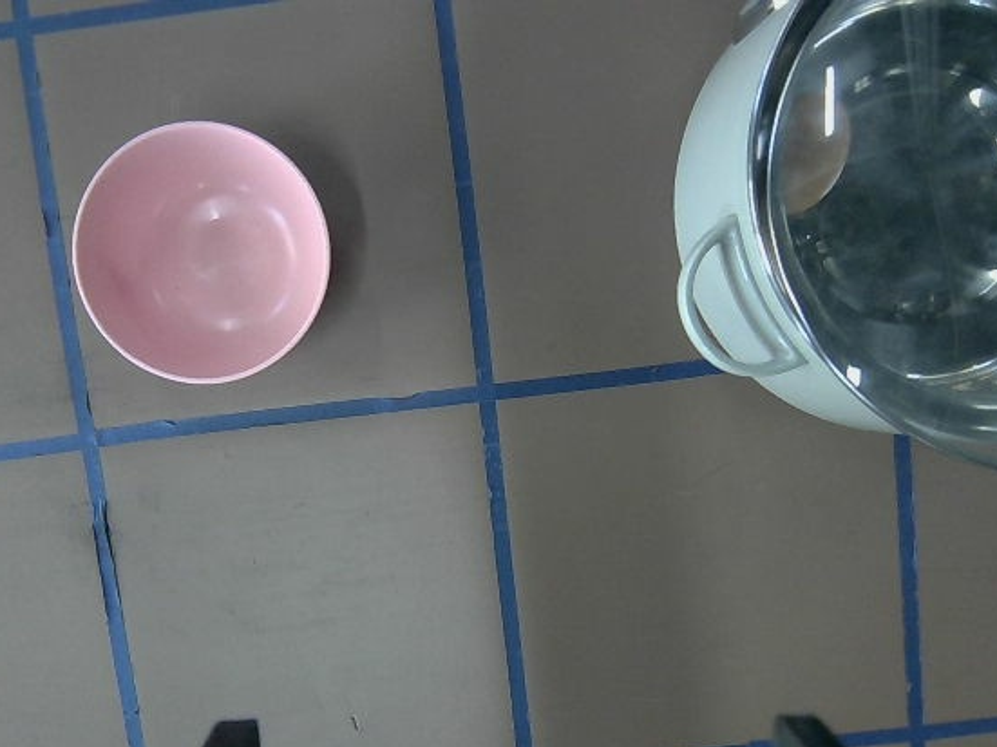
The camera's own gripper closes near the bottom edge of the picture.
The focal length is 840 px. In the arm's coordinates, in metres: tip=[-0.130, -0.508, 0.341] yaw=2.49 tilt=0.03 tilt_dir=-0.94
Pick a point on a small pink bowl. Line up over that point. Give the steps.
Small pink bowl: pixel (201, 234)
Spot straight below the gripper: (485, 478)
Error right in the image ≈ -0.162 m
Error up in the image ≈ 0.143 m
Image right, in the arm's axes = (cos(yaw), sin(yaw)) = (cos(2.49), sin(2.49)) = (-0.795, 0.606)
Image up, in the arm's axes = (-sin(yaw), cos(yaw)) = (-0.606, -0.795)
Move = error right · image right + error up · image up = -0.162 · (-0.795, 0.606) + 0.143 · (-0.606, -0.795) = (0.042, -0.212) m
New position = tip + move = (-0.130, -0.508) + (0.042, -0.212) = (-0.088, -0.720) m
Distance to move = √(0.042² + (-0.212)²) = 0.216 m
Already lined up (within 0.02 m)? 0.216 ≥ 0.02, so no
